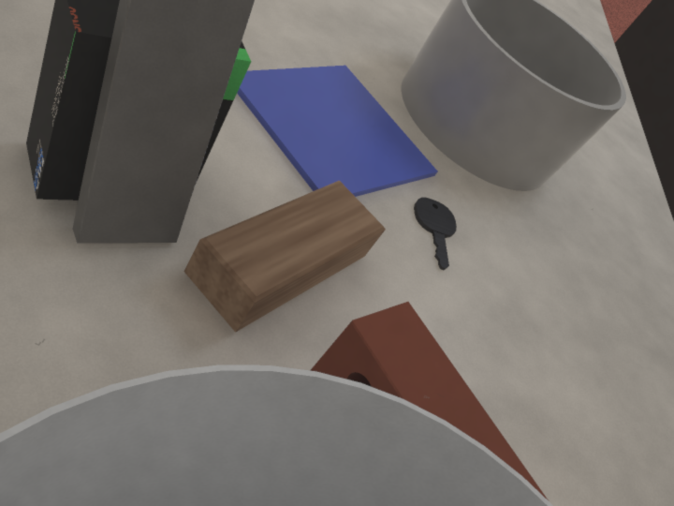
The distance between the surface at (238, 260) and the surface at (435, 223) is 0.153 m.
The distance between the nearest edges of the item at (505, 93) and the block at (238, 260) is 0.131 m.
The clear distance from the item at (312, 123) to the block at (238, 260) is 0.006 m.
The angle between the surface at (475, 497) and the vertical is 0°.
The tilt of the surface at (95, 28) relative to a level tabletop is 0°.
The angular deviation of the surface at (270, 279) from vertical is 90°.
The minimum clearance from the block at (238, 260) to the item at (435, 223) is 0.048 m.
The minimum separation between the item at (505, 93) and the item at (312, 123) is 0.024 m.
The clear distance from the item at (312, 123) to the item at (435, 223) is 0.014 m.
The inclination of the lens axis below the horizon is 41°.
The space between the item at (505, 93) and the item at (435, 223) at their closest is 0.055 m.
